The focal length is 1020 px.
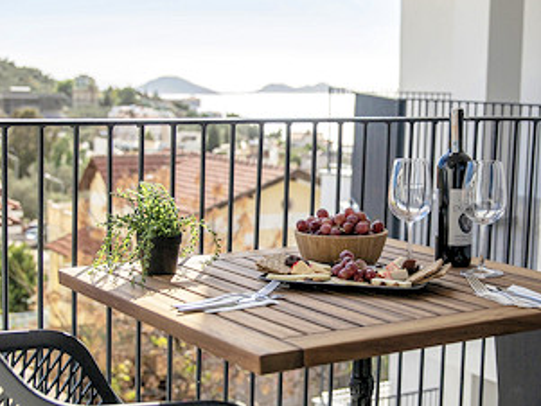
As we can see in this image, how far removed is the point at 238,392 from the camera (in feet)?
58.4

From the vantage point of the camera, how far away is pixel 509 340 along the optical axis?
9.96 feet

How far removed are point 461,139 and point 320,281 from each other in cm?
51

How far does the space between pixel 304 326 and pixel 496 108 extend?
28.7 feet

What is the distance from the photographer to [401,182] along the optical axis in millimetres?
2215

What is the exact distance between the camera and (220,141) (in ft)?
92.5

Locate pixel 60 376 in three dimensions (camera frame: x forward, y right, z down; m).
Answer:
(2.07, -0.42, 0.35)

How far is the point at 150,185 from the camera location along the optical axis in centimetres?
211

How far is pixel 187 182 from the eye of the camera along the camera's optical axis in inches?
796

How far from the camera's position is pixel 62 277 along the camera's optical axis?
7.19 feet

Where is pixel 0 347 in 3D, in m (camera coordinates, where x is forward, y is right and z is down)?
(2.02, -0.52, 0.28)

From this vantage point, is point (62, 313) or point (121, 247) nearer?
point (121, 247)

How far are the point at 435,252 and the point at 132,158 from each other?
812 inches

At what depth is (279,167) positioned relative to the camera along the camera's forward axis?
2391 cm

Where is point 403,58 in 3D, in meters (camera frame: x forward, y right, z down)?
(14.05, 1.84, -2.00)

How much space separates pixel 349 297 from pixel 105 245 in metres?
0.53

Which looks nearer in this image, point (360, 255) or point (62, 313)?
point (360, 255)

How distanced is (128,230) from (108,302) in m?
0.20

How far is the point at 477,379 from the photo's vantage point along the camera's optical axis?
5700mm

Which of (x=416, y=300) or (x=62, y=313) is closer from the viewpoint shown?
(x=416, y=300)

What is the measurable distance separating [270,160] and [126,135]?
27.5 ft
